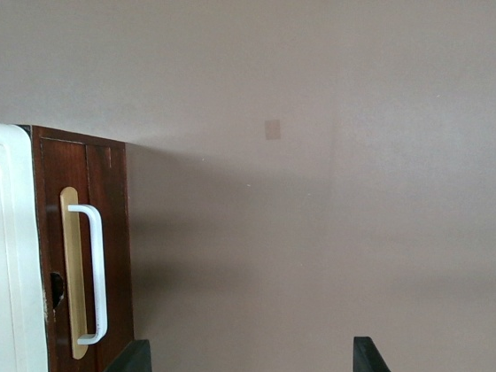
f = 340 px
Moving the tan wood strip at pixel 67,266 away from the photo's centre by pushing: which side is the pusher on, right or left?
right
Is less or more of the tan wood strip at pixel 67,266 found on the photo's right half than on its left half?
less
